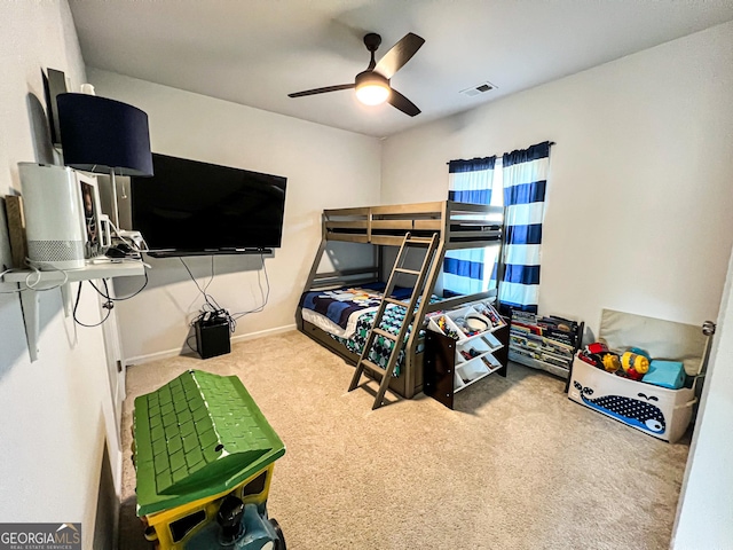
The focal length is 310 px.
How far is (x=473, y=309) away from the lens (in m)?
2.70

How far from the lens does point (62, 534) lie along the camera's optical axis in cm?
69

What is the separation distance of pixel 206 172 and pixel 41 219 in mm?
2458

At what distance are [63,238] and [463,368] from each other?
2554 mm

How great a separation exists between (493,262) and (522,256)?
31 centimetres

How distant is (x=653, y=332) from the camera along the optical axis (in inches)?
90.4

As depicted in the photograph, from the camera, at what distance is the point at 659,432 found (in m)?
2.03

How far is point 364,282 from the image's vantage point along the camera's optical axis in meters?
4.47

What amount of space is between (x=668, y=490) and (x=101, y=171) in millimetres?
3123

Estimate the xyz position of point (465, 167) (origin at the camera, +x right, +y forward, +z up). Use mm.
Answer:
(1081, 3336, 1169)

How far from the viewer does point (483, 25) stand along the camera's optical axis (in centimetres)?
195

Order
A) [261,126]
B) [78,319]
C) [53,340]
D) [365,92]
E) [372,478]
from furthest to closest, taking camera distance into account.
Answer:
[261,126] > [365,92] > [372,478] > [78,319] > [53,340]

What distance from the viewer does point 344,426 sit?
2.13m

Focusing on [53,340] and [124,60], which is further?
[124,60]

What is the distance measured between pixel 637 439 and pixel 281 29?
142 inches

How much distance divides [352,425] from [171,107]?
3.26m

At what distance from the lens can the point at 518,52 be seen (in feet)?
7.33

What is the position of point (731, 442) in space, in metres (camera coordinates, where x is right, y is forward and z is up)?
(1.25, 1.05, -0.58)

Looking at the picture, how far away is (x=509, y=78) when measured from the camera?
262 centimetres

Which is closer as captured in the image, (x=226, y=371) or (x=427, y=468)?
(x=427, y=468)

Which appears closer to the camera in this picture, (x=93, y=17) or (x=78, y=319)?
(x=78, y=319)

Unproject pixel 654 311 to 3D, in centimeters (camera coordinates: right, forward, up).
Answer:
(216, 229, -27)

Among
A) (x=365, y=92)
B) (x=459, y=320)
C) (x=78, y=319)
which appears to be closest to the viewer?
(x=78, y=319)
